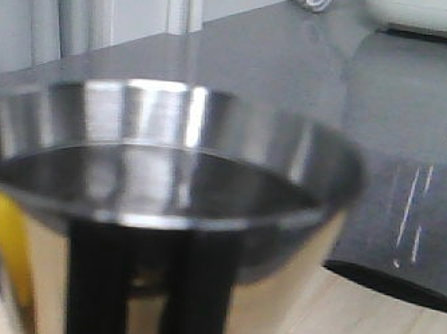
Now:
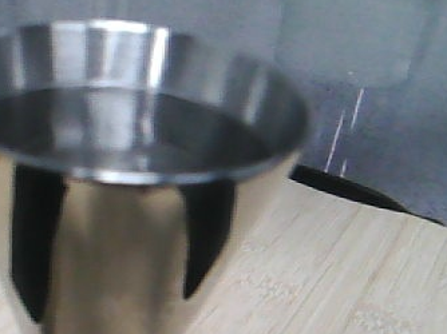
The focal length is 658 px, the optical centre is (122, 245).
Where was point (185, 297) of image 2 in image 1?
moved
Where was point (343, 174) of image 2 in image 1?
[406, 272]
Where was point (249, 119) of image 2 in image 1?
moved
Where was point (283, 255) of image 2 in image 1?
out of view
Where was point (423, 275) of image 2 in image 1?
out of view
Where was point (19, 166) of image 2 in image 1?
moved
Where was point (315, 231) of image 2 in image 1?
out of view
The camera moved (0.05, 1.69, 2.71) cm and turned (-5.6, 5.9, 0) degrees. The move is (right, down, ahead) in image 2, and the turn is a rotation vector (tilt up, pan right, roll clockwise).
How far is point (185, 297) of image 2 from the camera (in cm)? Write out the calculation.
Match in image 1: it moved, so can't triangulate
Depth by eye ≈ 8.5 cm
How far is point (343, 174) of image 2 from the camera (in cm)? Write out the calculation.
Match in image 1: (406, 272)
Lens distortion: small
Corrected for the turn = (406, 272) rotated by (5.6, -5.9, 0) degrees = (329, 208)
Disparity in y = 208 - 174 = 34 px
Pixels from centre = 208 - 245 = -37 px
Depth = (focal length · move down - pixels from centre · move ahead) / disparity = (658 · 1.69 - (-37) · 2.71) / 34 = (1112.02 - (-100.27)) / 34 = 1212.29 / 34 = 35.7 cm
